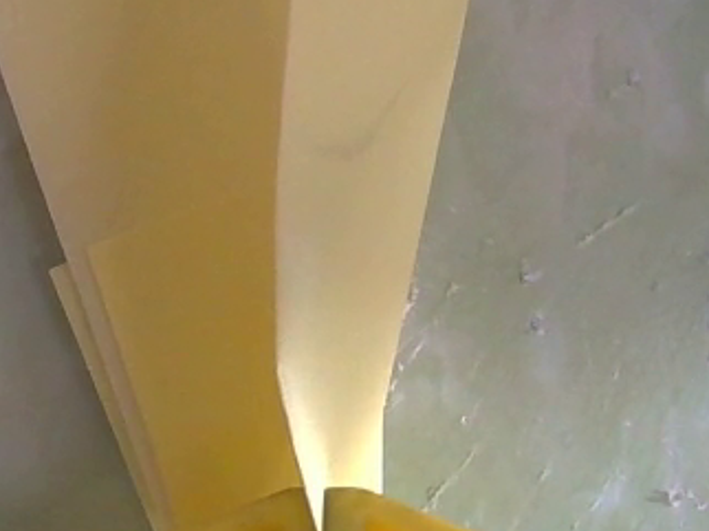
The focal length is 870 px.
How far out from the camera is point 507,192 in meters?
0.121

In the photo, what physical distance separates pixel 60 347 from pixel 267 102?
0.120 ft

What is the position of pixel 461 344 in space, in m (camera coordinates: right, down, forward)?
(0.014, 0.010, 0.116)

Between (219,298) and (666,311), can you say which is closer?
(219,298)

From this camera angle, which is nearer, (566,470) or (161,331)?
(161,331)

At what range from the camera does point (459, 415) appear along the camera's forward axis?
0.115 m

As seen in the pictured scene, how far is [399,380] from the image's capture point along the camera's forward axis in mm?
111

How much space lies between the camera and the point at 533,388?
0.122 meters

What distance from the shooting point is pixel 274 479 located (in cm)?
9.7

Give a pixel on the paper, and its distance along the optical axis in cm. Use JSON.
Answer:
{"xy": [203, 14], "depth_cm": 9.8}

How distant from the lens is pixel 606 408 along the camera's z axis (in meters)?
0.129

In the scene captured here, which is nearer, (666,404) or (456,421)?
(456,421)

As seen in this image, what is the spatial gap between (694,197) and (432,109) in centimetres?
5.2

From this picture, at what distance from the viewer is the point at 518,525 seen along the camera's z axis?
120mm

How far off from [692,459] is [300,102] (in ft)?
0.275

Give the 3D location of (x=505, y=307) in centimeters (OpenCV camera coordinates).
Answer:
(2.1, 0.6, 12.0)

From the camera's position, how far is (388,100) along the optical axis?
0.361 ft
